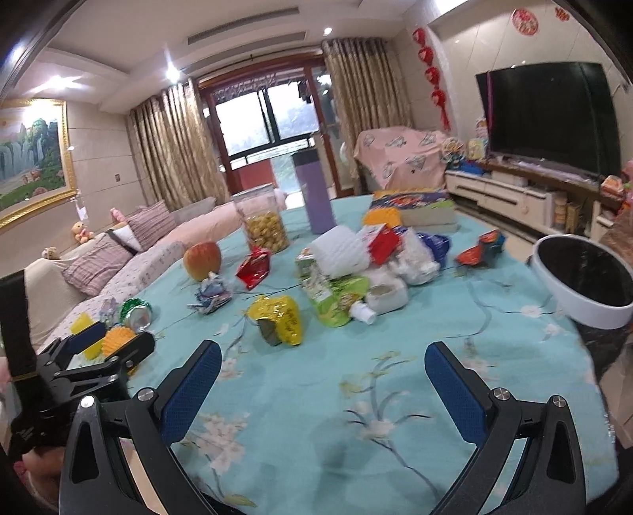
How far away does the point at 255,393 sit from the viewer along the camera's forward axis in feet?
0.620

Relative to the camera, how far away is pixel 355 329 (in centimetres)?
23.3

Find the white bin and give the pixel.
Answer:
(584,285)

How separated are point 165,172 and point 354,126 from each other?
2200mm

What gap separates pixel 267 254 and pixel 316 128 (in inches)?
124.09

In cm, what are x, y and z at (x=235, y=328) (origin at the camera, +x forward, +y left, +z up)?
(28.1, 10.5, -6.9)

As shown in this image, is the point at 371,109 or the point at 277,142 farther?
the point at 277,142

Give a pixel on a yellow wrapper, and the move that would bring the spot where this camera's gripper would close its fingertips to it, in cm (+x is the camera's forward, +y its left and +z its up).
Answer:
(279,319), offset (9.9, 4.1, -0.9)

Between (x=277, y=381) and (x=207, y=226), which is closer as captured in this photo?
(x=277, y=381)

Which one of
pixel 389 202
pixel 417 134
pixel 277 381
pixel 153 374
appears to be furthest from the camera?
pixel 417 134

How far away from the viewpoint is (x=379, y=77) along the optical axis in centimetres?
206.7

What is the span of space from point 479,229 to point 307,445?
0.397 meters

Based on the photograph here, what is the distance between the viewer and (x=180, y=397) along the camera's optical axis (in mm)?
65

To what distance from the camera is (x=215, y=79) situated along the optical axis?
2.012 meters

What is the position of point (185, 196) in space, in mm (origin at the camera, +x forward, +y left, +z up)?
(2370, 1535, 850)

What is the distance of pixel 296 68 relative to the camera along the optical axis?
6.990 ft

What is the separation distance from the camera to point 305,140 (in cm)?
300.4

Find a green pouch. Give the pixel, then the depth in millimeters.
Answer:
[336,297], 245 millimeters

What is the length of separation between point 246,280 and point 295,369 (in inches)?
7.74

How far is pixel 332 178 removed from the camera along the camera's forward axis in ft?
8.915
